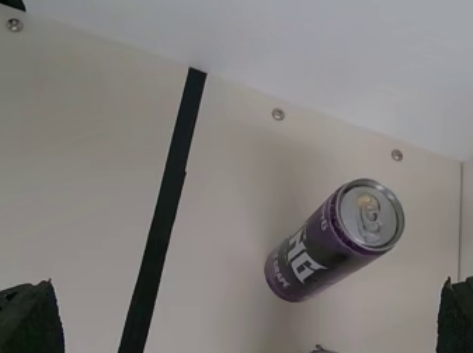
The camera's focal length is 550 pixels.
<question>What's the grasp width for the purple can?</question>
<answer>It measures about 52 millimetres.</answer>
